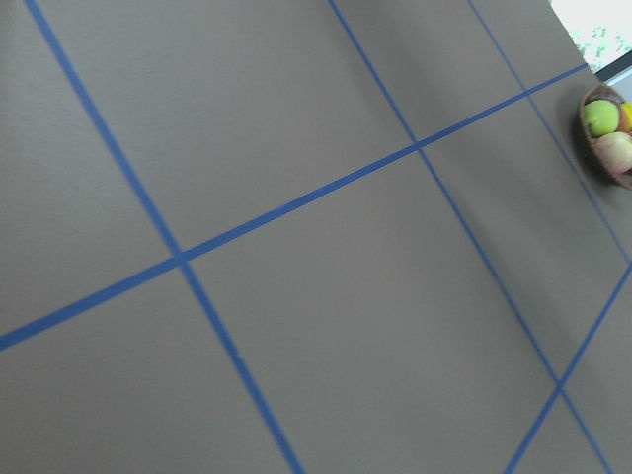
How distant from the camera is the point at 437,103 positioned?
28.54 inches

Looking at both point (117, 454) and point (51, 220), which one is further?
point (51, 220)

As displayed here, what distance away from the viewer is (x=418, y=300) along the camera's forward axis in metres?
0.555

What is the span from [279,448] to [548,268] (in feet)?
1.773

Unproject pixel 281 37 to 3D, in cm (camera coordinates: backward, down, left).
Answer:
(-58.6, -25.8, 4.4)

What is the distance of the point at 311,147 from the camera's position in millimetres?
548

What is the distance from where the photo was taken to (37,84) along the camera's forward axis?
1.308ft

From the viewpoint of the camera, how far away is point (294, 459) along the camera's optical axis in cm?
40.7

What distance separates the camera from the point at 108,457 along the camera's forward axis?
1.093ft

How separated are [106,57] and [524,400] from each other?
0.630m

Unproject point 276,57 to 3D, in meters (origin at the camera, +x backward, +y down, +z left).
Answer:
(-0.569, -0.225, 0.048)

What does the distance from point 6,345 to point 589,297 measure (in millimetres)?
812

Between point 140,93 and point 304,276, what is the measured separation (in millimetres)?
245

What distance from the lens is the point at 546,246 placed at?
2.470 feet

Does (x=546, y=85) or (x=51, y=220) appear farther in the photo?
(x=546, y=85)

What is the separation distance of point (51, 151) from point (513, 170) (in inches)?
26.96

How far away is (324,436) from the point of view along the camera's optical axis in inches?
16.90

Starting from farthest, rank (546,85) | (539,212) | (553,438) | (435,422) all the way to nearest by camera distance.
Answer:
(546,85)
(539,212)
(553,438)
(435,422)

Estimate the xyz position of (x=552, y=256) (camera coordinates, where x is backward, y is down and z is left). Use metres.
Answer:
(-0.754, 0.029, -0.389)

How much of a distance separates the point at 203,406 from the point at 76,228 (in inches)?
7.10

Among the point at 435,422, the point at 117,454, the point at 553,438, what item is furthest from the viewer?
the point at 553,438

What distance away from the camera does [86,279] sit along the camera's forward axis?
1.201 feet

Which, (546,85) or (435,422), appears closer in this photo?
(435,422)
